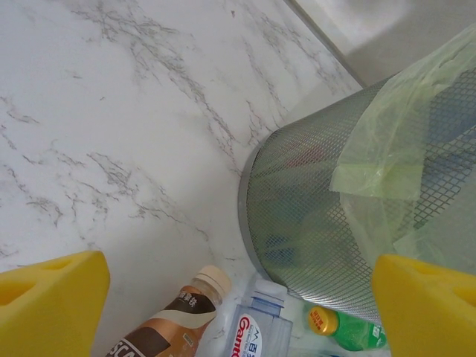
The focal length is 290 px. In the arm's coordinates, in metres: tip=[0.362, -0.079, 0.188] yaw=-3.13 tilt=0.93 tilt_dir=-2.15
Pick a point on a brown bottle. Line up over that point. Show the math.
Brown bottle: at (172, 332)
Going straight down, the gripper lands at: (109, 248)
Offset right in the image: about 0.039 m
Offset up in the image: about -0.058 m
Image right, in the arm's axes = (cos(yaw), sin(yaw)) = (cos(-3.13), sin(-3.13)) = (-1.000, -0.012)
Image up, in the arm's axes = (-sin(yaw), cos(yaw)) = (0.012, -1.000)
Move = offset right * image right + offset up * image up = 0.039 * (-1.000, -0.012) + (-0.058) * (0.012, -1.000) = (-0.040, 0.058) m
New position = tip + move = (0.362, -0.079) + (-0.040, 0.058) = (0.322, -0.021) m
Length of the move = sqrt((-0.040)^2 + 0.058^2) = 0.070 m
Lined up already (within 0.02 m)? 0.070 >= 0.02, so no
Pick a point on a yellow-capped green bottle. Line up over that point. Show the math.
Yellow-capped green bottle: at (354, 334)
Going straight down, the gripper lands at: (109, 248)
Offset right in the image: about 0.254 m
Offset up in the image: about -0.093 m
Image right, in the arm's axes = (cos(yaw), sin(yaw)) = (cos(-3.13), sin(-3.13)) = (-1.000, -0.012)
Image up, in the arm's axes = (-sin(yaw), cos(yaw)) = (0.012, -1.000)
Move = offset right * image right + offset up * image up = 0.254 * (-1.000, -0.012) + (-0.093) * (0.012, -1.000) = (-0.255, 0.090) m
New position = tip + move = (0.362, -0.079) + (-0.255, 0.090) = (0.107, 0.011) m
Length of the move = sqrt((-0.255)^2 + 0.090^2) = 0.270 m
Lined up already (within 0.02 m)? 0.270 >= 0.02, so no
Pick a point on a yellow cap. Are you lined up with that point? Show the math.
Yellow cap: at (323, 320)
Going straight down, the gripper lands at: (109, 248)
Offset right in the image: about 0.215 m
Offset up in the image: about -0.074 m
Image right, in the arm's axes = (cos(yaw), sin(yaw)) = (cos(-3.13), sin(-3.13)) = (-1.000, -0.012)
Image up, in the arm's axes = (-sin(yaw), cos(yaw)) = (0.012, -1.000)
Move = offset right * image right + offset up * image up = 0.215 * (-1.000, -0.012) + (-0.074) * (0.012, -1.000) = (-0.216, 0.071) m
New position = tip + move = (0.362, -0.079) + (-0.216, 0.071) = (0.146, -0.008) m
Length of the move = sqrt((-0.216)^2 + 0.071^2) = 0.227 m
Lined up (within 0.02 m)? 0.227 >= 0.02, so no
